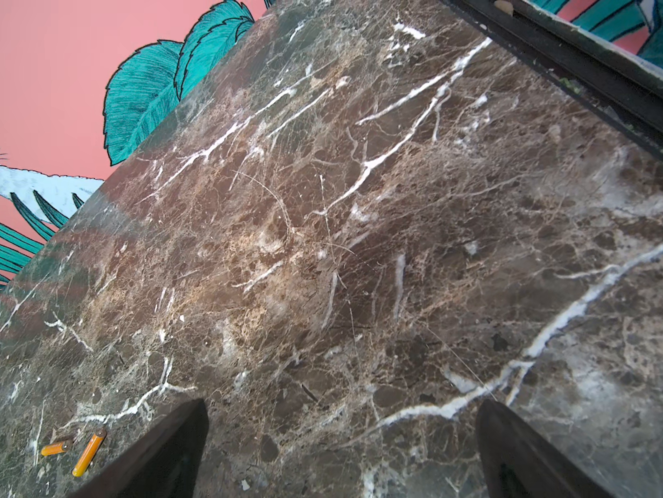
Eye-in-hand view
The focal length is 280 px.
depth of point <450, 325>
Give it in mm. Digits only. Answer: 169
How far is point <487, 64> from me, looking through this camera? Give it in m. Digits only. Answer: 0.212
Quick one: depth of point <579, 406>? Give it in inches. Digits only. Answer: 5.1
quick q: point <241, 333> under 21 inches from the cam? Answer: Yes
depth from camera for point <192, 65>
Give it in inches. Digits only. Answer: 17.8
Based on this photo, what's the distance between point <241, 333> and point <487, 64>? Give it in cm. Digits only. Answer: 28.4
